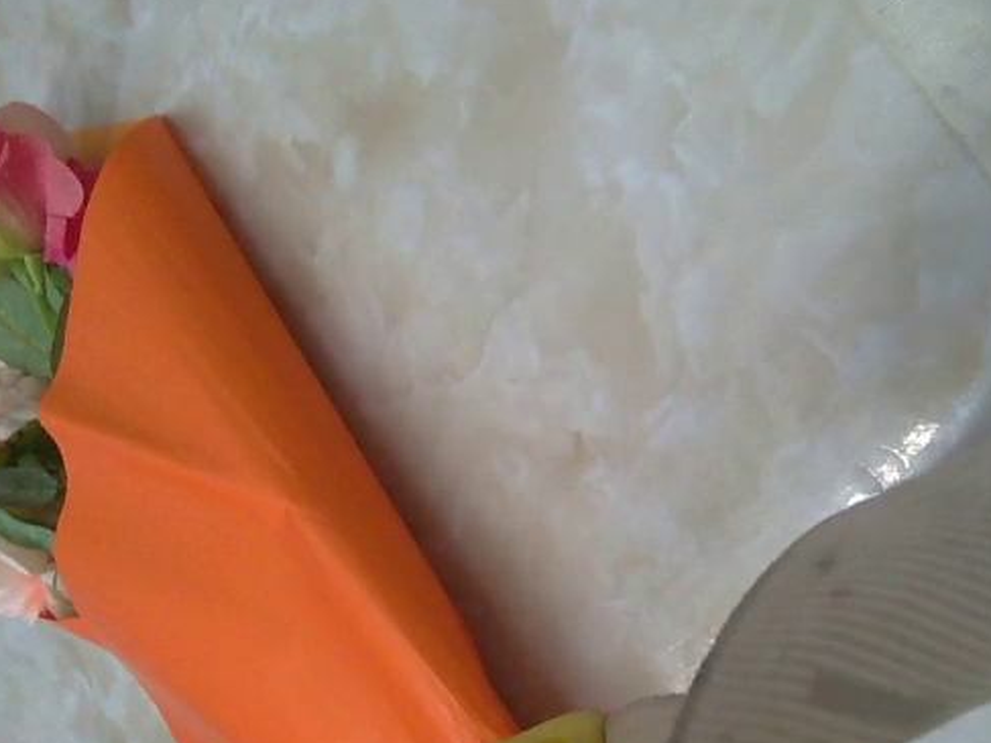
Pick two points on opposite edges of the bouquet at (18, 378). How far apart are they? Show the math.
Physical span ≈ 21.2 cm
Opposite edges: (18, 104), (18, 615)
Apparent span = 615 - 104 = 511 px
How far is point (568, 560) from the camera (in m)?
0.28
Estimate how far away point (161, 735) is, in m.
0.44
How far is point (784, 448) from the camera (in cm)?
22.9
